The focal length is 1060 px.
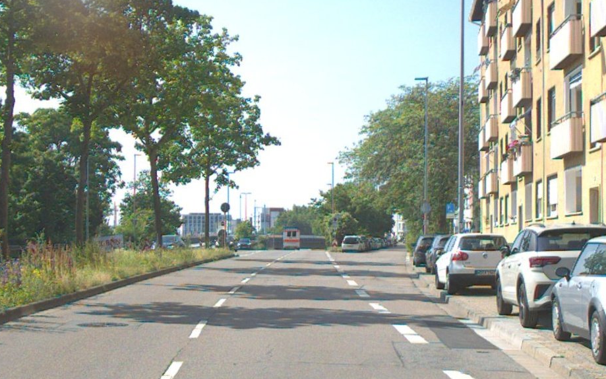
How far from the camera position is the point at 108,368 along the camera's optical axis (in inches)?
468

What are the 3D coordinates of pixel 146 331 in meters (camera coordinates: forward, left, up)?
(16.25, 2.40, -2.08)

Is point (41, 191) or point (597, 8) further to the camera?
point (41, 191)

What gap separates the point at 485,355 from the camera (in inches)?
548

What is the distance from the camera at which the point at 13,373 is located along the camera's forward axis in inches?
448

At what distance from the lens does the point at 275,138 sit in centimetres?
6429

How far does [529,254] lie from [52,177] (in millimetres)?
65404

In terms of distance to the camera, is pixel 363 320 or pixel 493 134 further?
pixel 493 134

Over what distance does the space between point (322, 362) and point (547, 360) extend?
2864mm

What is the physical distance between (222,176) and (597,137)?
3764 cm

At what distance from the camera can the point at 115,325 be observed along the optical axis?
1723 centimetres

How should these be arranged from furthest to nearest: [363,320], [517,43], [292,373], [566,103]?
[517,43] > [566,103] > [363,320] > [292,373]

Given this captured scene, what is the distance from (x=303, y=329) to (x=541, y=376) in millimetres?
5742

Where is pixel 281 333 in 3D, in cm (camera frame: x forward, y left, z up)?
(1651, 34, -213)

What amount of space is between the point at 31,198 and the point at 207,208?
64.7 ft

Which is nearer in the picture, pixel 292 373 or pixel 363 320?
pixel 292 373

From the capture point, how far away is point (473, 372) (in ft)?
39.8

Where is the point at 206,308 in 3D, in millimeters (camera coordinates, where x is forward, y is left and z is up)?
(21680, 1967, -2318)

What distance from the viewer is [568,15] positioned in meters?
34.8

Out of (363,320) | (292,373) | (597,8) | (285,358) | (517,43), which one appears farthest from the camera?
(517,43)

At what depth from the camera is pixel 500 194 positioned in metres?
55.8

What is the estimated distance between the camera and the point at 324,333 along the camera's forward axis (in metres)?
16.5

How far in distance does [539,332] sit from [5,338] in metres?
7.67
